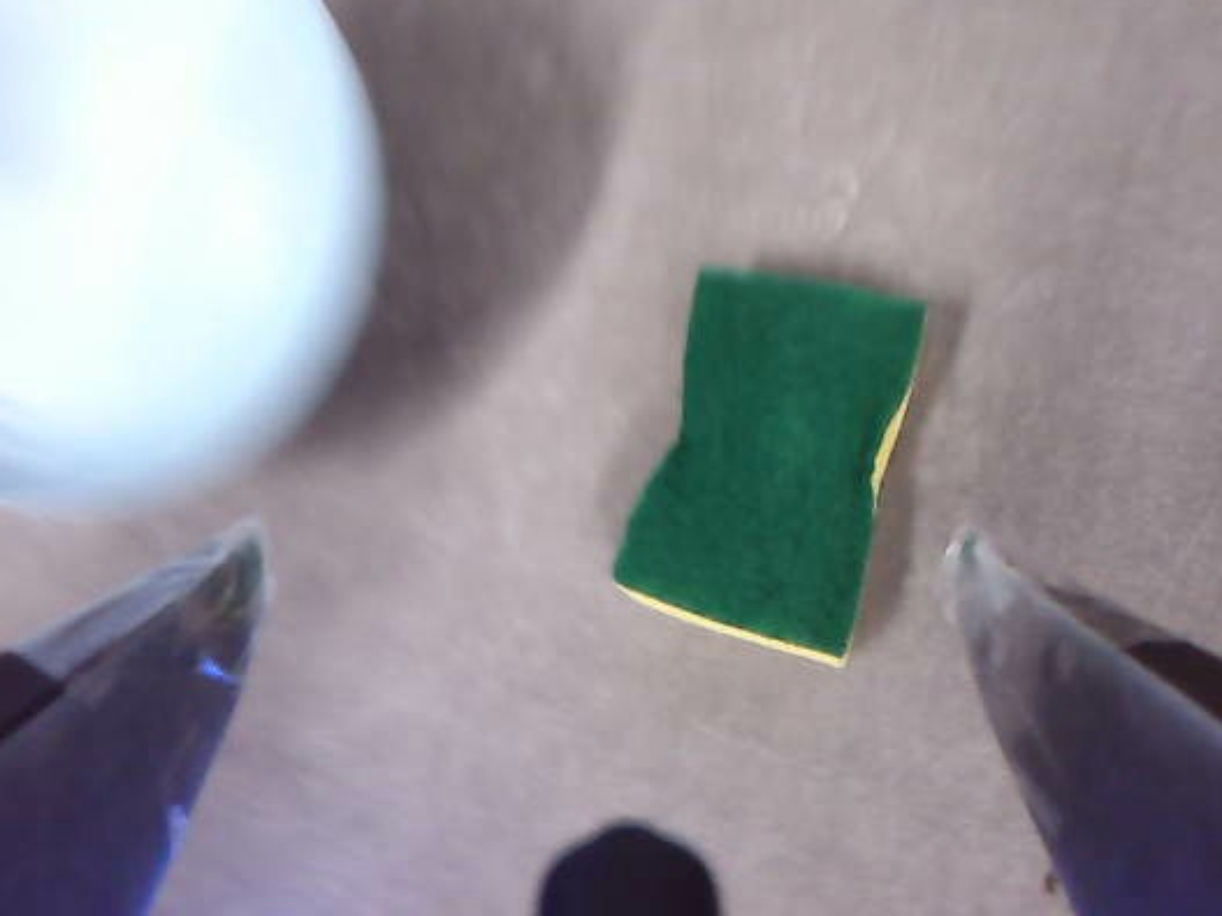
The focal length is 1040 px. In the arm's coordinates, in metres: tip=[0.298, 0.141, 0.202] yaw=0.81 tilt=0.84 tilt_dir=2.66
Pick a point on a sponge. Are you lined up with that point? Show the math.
Sponge: at (775, 460)
Where the gripper would land, going straight down: (794, 710)
Error right in the image ≈ 0.003 m
Error up in the image ≈ 0.062 m
Image right, in the arm's axes = (cos(yaw), sin(yaw)) = (cos(0.81), sin(0.81)) = (0.689, 0.724)
Image up, in the arm's axes = (-sin(yaw), cos(yaw)) = (-0.724, 0.689)
Move = error right * image right + error up * image up = 0.003 * (0.689, 0.724) + 0.062 * (-0.724, 0.689) = (-0.043, 0.045) m
Goal = tip + move = (0.298, 0.141) + (-0.043, 0.045) = (0.255, 0.186) m
Distance to move = sqrt((-0.043)^2 + 0.045^2) = 0.062 m
Lined up (within 0.02 m)? 0.062 >= 0.02, so no
